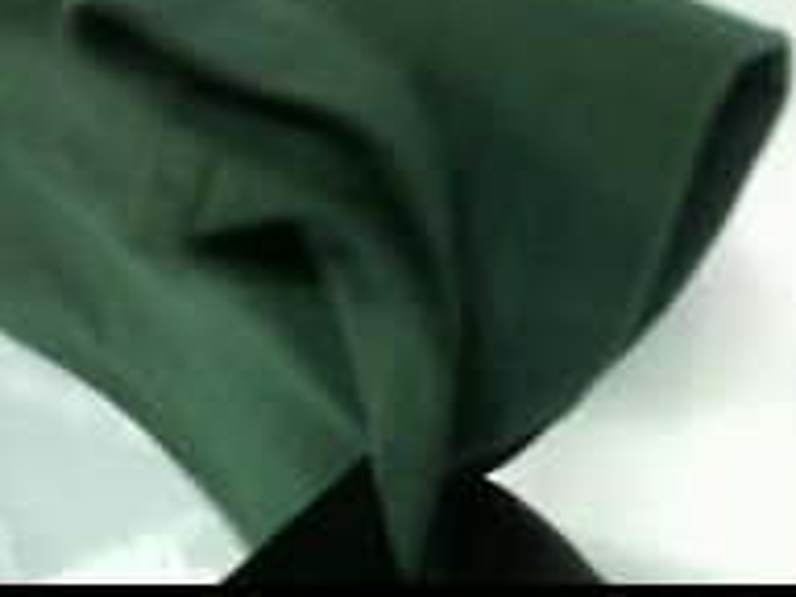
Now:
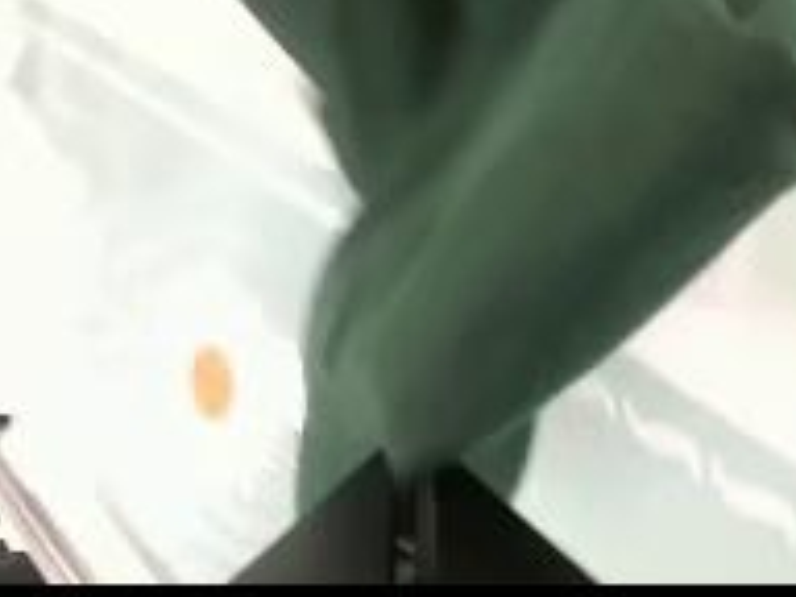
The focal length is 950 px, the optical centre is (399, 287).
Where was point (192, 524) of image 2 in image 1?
out of view
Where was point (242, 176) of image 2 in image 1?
out of view
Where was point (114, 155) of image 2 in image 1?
out of view
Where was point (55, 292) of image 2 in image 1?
out of view
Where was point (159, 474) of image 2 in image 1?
out of view
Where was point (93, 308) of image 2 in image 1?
out of view
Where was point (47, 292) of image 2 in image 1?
out of view
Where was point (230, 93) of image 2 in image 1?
out of view
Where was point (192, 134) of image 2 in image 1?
out of view
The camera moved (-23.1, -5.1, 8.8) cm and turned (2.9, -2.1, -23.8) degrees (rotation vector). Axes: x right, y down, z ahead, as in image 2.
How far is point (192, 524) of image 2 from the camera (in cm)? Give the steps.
Match in image 1: out of view, so can't triangulate
Depth by eye ~ 53.5 cm
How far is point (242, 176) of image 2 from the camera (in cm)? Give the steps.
Match in image 1: out of view, so can't triangulate
Depth by eye ~ 46.7 cm
